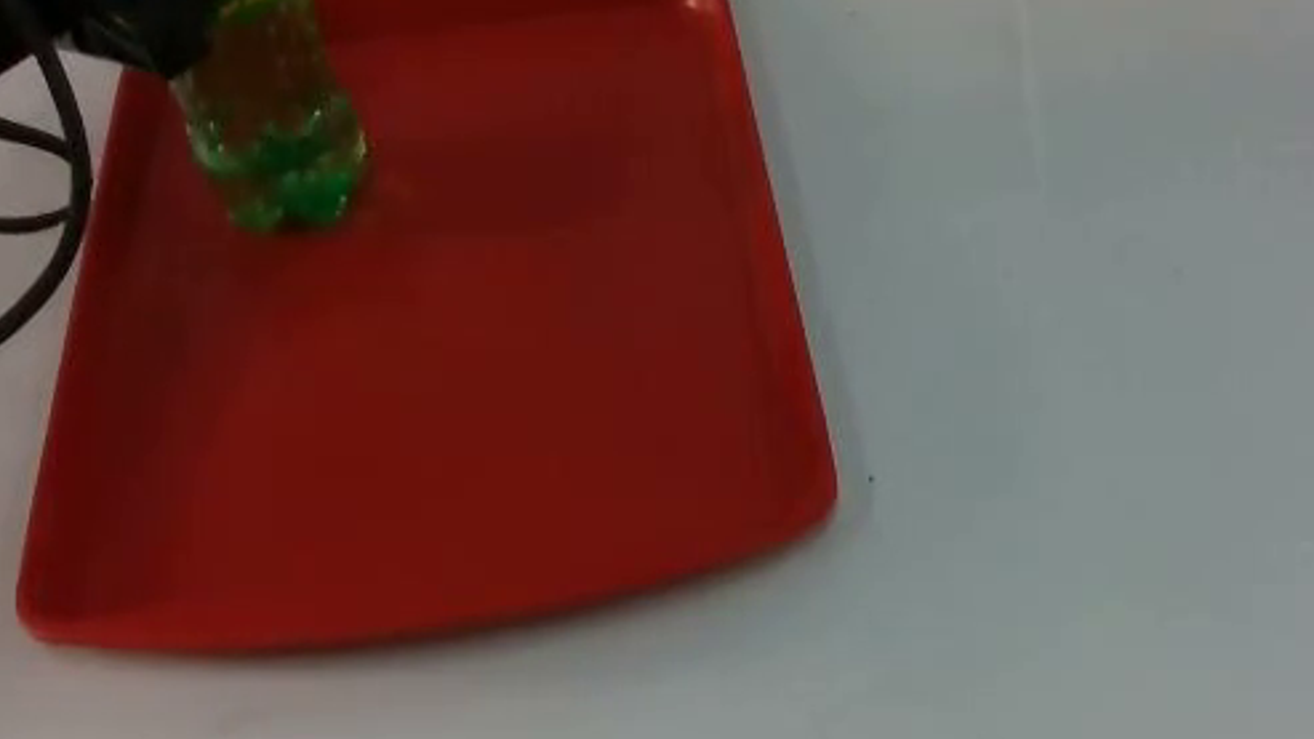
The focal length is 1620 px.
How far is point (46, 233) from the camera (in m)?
0.641
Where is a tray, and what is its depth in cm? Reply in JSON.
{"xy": [465, 382], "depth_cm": 56.8}
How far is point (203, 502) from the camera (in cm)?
53.8
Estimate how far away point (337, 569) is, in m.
0.516
